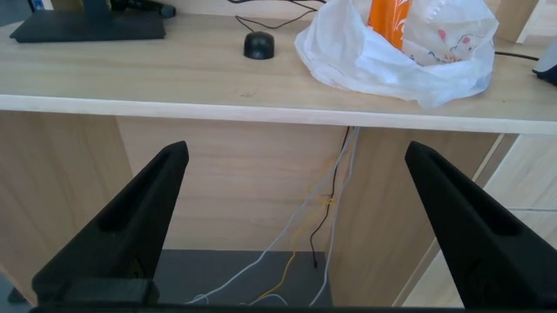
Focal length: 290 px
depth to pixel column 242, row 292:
112.6 centimetres
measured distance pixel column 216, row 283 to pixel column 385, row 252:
73.5 centimetres
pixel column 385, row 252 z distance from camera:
68.7 centimetres
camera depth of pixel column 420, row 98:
30.7 centimetres
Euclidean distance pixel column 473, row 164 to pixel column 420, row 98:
19.3 centimetres
